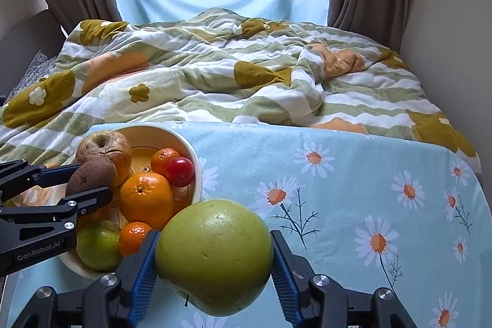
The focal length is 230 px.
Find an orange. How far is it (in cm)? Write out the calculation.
Pixel: (146, 194)
Edges: (120, 198), (174, 202)
Size in the image = √((174 - 120)² + (202 - 198)²) = 54 px
True size ≈ 5.1 cm
Depth = focal length × true size / size in the image = 230 × 5.1 / 54 = 21.7 cm
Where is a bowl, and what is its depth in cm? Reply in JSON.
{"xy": [146, 139], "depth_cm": 29.0}
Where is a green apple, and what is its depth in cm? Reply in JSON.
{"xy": [96, 237], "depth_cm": 18.4}
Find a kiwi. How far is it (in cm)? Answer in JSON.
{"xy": [99, 173], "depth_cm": 18.5}
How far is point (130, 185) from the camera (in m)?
0.208
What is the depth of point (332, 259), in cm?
19.8
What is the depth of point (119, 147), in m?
0.237
